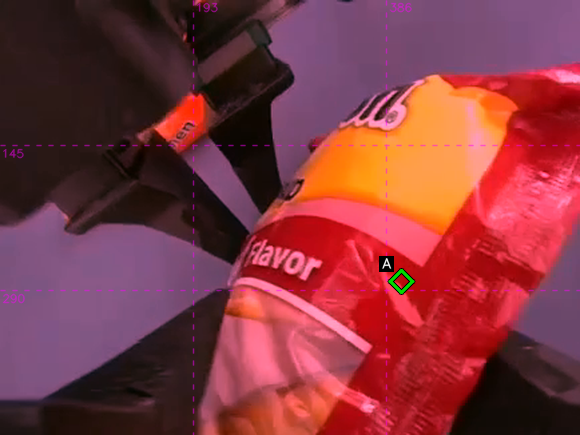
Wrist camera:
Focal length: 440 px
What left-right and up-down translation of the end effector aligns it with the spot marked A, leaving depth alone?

right: 0.007m / up: 0.024m

